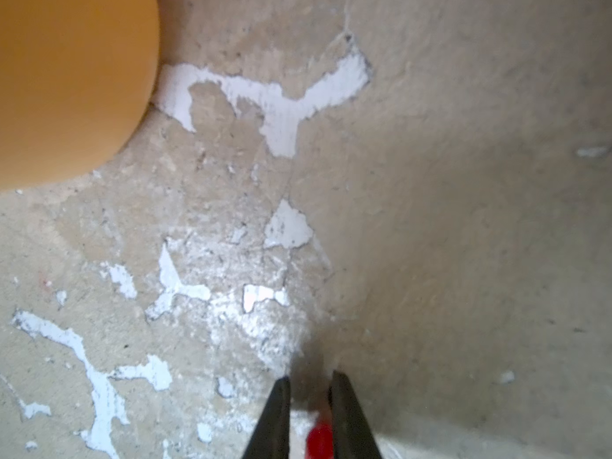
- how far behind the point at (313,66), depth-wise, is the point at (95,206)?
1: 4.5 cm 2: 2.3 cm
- 2: 2.3 cm
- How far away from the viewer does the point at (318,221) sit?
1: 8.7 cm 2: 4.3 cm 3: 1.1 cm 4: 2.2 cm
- 1: 8.7 cm
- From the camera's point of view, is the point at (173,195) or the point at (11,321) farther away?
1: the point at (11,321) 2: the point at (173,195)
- 1: the point at (11,321)
